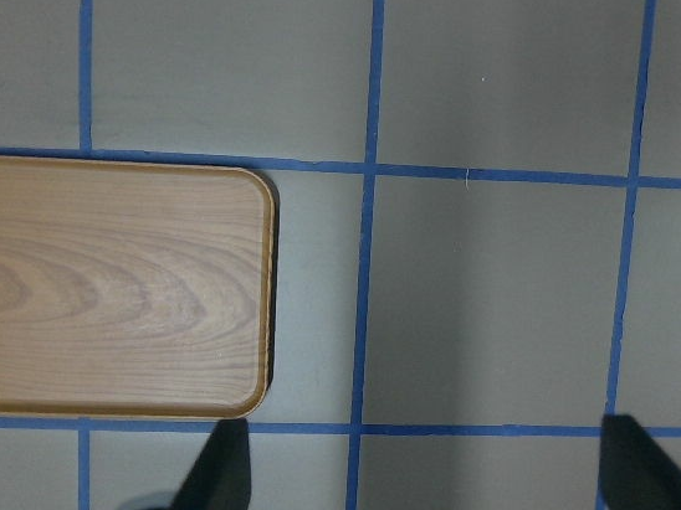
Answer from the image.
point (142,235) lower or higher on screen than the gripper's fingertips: Higher
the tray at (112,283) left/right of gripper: Left
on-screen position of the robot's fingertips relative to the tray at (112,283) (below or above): Below
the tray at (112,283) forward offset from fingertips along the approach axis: 339 millimeters
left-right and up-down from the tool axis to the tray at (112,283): Left: 242 millimeters, down: 30 millimeters
